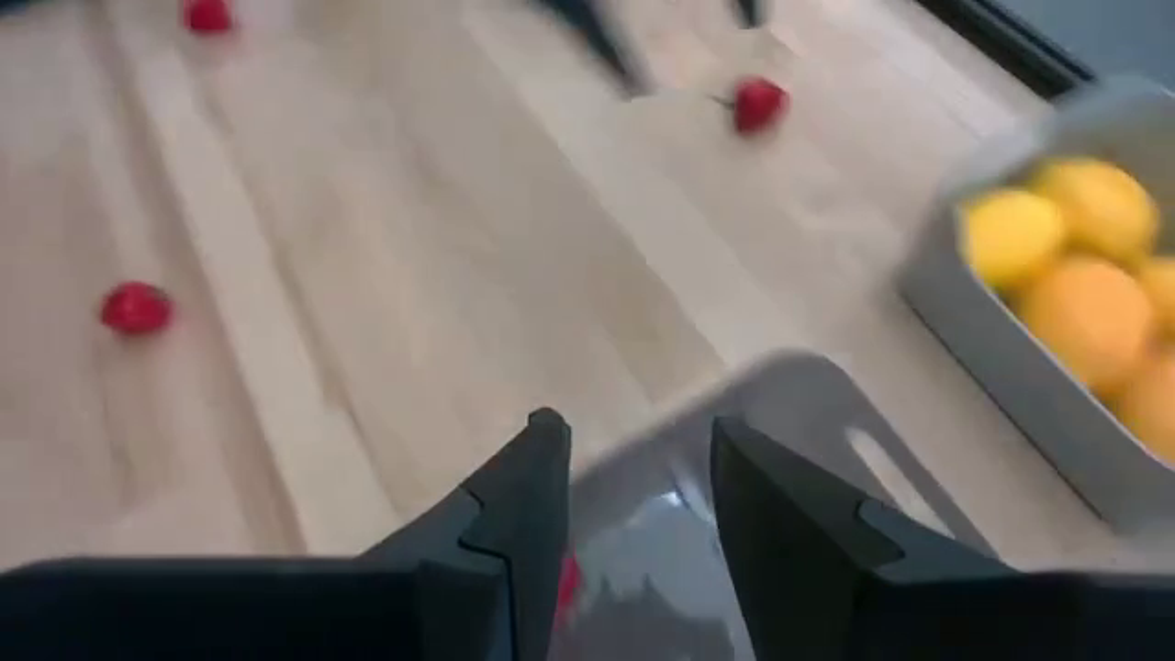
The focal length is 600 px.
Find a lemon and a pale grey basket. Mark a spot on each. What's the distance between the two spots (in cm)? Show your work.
Lemon: pixel (1014, 223), depth ≈ 29.8 cm
Pale grey basket: pixel (1111, 122), depth ≈ 30.2 cm
Gap across the image ≈ 7.5 cm
Depth gap = 30.2 − 29.8 = 0.4 cm
Distance = √(gap across the image² + depth gap²) = √(7.5² + 0.4²) = 7.5 cm
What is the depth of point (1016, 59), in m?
0.406
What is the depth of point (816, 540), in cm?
6.8
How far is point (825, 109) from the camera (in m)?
0.403
